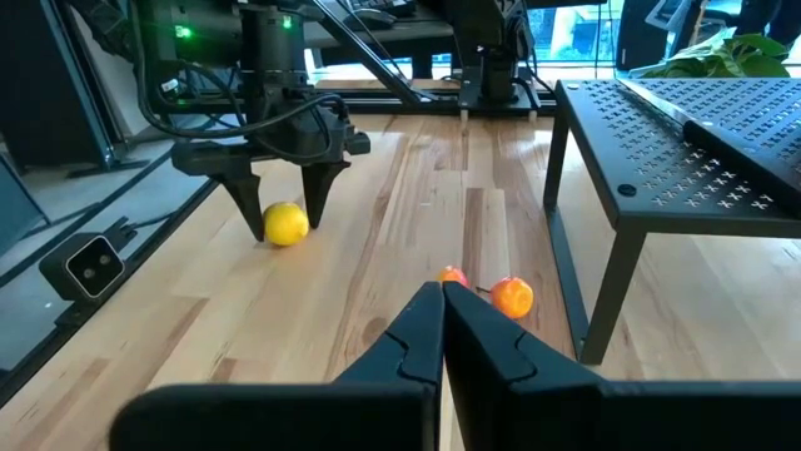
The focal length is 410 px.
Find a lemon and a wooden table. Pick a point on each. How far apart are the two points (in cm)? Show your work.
Lemon: pixel (285, 223), depth ≈ 39.7 cm
Wooden table: pixel (377, 252), depth ≈ 39.9 cm
Gap in the image plane ≈ 9.3 cm
Depth gap = 39.9 - 39.7 = 0.2 cm
Distance = sqrt(gap in the image plane^2 + depth gap^2) = sqrt(9.3^2 + 0.2^2) = 9.3 cm
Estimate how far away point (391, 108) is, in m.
0.677
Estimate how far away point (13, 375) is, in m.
0.302
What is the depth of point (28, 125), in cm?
231.0
